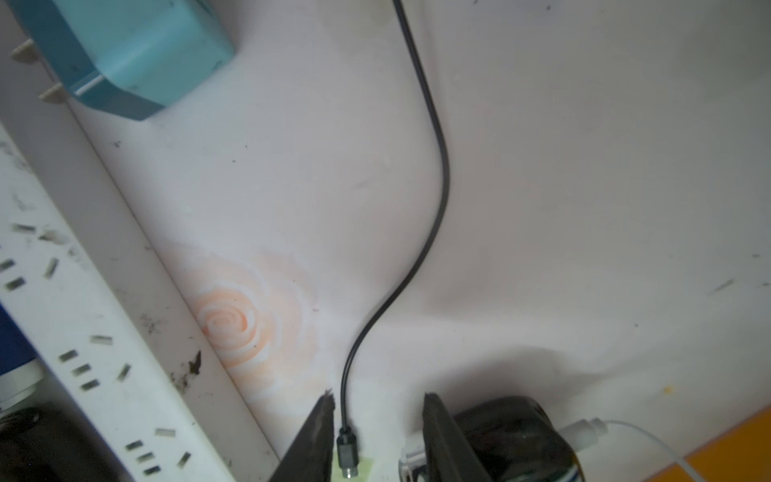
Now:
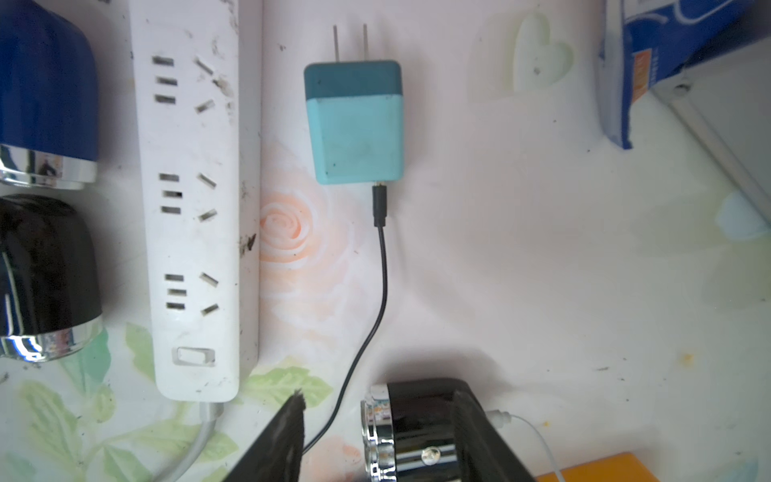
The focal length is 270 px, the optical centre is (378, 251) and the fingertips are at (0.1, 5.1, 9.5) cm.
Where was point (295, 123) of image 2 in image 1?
[176, 213]
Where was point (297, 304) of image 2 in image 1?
[286, 392]
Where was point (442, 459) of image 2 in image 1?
out of view
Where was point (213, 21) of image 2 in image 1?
[1, 175]
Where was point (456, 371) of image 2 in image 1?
[504, 384]
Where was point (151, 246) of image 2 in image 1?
[97, 425]
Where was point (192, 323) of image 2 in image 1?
[176, 478]
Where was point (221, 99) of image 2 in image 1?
[61, 251]
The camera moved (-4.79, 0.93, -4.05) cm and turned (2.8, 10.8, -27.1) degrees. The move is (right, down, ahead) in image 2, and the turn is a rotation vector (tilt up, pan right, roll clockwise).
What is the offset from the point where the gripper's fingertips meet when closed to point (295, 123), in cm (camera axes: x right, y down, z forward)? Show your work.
Match in image 1: (176, 213)
Lens distortion: small
Without the rotation = (176, 213) rotated by (-2.8, -10.8, 27.1) degrees = (135, 107)
Shift in x = 135 − 295 = -160 px
Pixels from centre = 135 − 378 = -243 px
Depth = (focal length × move right − pixels from centre × move ahead) / shift = (270 × (-4.79) − (-243) × (-4.05)) / (-160) = (-1293.3 − 984.15) / (-160) = -2277.45 / (-160) = 14.2 cm
Right of the camera ≈ -4.4 cm
Down from the camera ≈ -6.3 cm
Offset = (right, down, depth) − fingertips = (-4.4, -6.3, 14.2) − (0.1, 5.1, 9.5) = (-4.5, -11.4, 4.7) cm
Would the fingertips close on that exact spot? no
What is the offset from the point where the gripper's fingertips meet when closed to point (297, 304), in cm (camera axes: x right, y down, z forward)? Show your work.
Match in image 1: (286, 392)
Lens distortion: small
Without the rotation = (286, 392) rotated by (-2.8, -10.8, 27.1) degrees = (155, 347)
Shift in x = 155 − 297 = -142 px
Pixels from centre = 155 − 378 = -223 px
Depth = (focal length × move right − pixels from centre × move ahead) / shift = (270 × (-4.79) − (-223) × (-4.05)) / (-142) = (-1293.3 − 903.15) / (-142) = -2196.45 / (-142) = 15.5 cm
Right of the camera ≈ -4.6 cm
Down from the camera ≈ 2.8 cm
Offset = (right, down, depth) − fingertips = (-4.6, 2.8, 15.5) − (0.1, 5.1, 9.5) = (-4.7, -2.3, 6.0) cm
Would the fingertips close on that exact spot? no
